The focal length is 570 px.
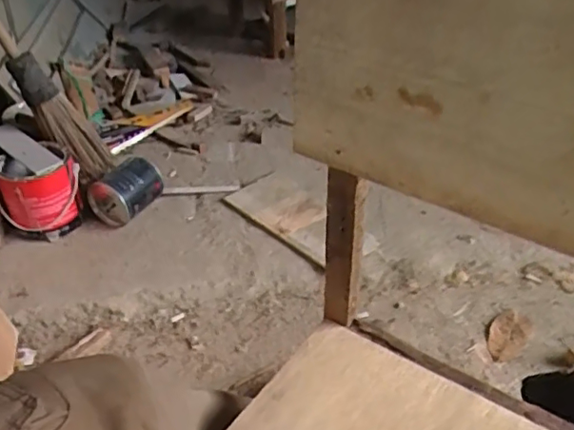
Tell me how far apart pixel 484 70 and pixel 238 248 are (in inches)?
31.19

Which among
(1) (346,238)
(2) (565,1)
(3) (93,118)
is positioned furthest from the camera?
(3) (93,118)

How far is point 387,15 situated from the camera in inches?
15.58

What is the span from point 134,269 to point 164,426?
68.0cm

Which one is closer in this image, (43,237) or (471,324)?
(471,324)

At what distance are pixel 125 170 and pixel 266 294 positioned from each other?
1.360ft

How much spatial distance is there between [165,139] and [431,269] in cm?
81.1

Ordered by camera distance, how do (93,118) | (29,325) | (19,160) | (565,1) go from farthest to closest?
(93,118), (19,160), (29,325), (565,1)

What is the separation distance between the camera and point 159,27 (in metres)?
2.565

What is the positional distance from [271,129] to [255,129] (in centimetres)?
4.6

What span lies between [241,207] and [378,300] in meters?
0.366

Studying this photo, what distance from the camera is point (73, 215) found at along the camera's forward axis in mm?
1186

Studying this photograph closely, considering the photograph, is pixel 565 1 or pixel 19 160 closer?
pixel 565 1

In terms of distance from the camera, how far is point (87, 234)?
119.1 centimetres

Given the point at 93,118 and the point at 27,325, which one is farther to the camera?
the point at 93,118

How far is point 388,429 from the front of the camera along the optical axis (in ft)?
1.653

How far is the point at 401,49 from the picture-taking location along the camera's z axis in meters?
0.399

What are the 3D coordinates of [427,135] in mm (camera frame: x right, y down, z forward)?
(102, -58, 419)

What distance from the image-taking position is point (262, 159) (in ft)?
4.793

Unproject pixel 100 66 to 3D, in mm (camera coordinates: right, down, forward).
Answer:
(-610, -488, 1836)

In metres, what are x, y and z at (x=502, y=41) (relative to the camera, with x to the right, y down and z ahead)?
(0.132, -0.107, 0.359)

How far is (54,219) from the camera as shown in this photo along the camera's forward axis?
1.171m

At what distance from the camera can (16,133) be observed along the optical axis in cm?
120.5
